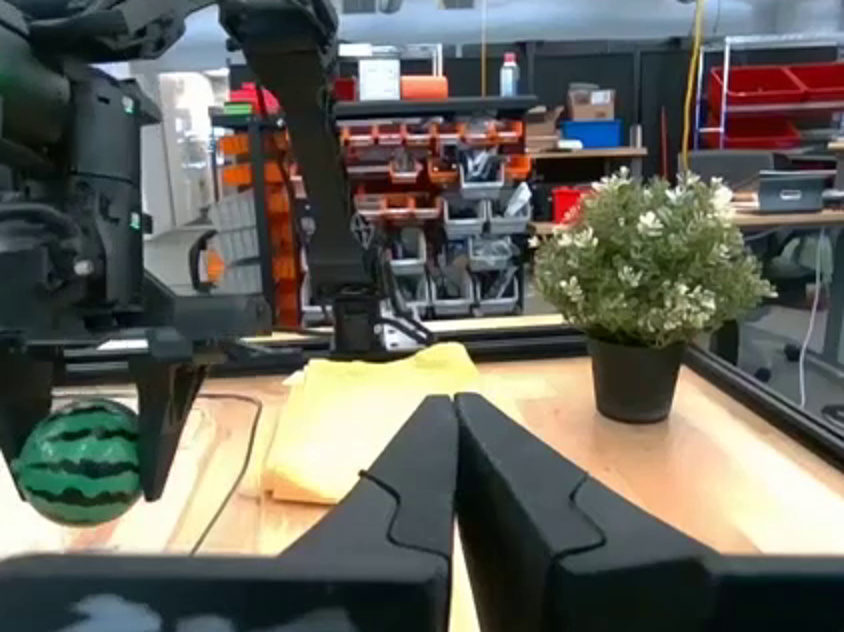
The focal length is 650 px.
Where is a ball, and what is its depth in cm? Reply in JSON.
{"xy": [75, 467], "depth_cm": 29.8}
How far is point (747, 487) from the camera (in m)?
0.465
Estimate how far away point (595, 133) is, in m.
3.512
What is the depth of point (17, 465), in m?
0.306
